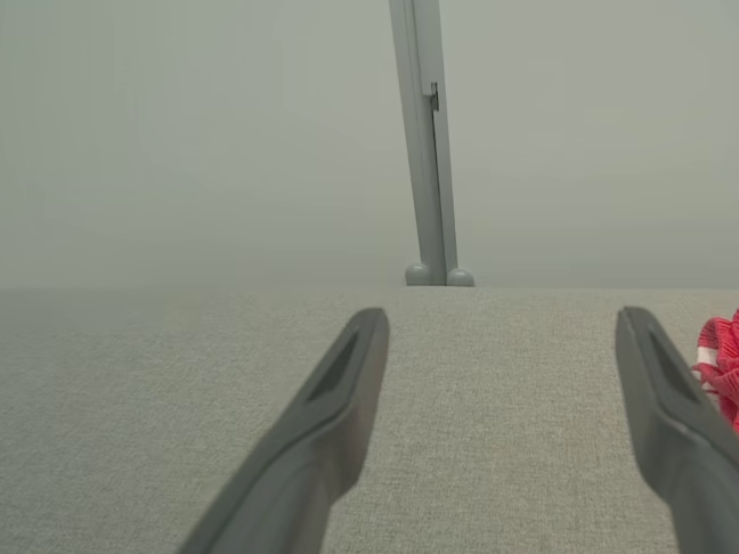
> What depth would a depth sensor at the camera report for the spot at pixel (127, 160) in centimetres?
92.3
> What depth would a depth sensor at the camera report for the spot at pixel (221, 520) in centimetres?
6.9
> What depth would a depth sensor at the camera report for the spot at pixel (97, 192) in centimetres?
96.7
> What depth would a depth sensor at the camera report for the spot at pixel (480, 112) in centimetres?
71.2
> What depth would a depth sensor at the camera report for the spot at pixel (421, 454) in centimetres?
32.0
> What depth would a depth sensor at the camera report for the spot at pixel (152, 392) in centimetres?
42.0
